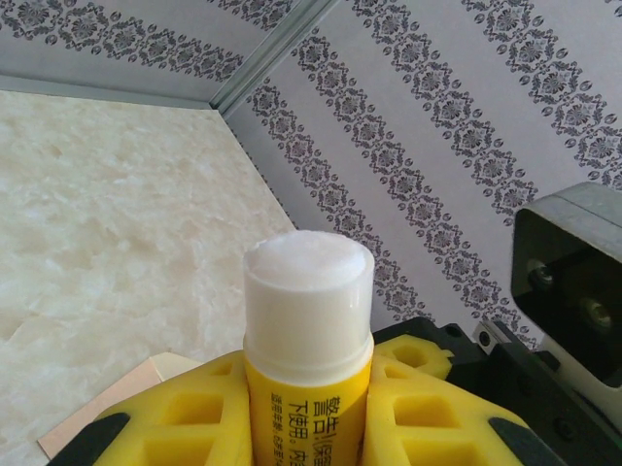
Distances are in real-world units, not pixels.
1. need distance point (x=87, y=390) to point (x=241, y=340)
That's roughly 19 centimeters.
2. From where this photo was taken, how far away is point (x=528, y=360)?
14 centimeters, roughly.
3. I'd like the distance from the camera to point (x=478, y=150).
About 64 centimeters.
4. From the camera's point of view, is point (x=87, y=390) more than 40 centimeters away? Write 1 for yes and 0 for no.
0
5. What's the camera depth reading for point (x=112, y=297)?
Close to 39 centimeters.
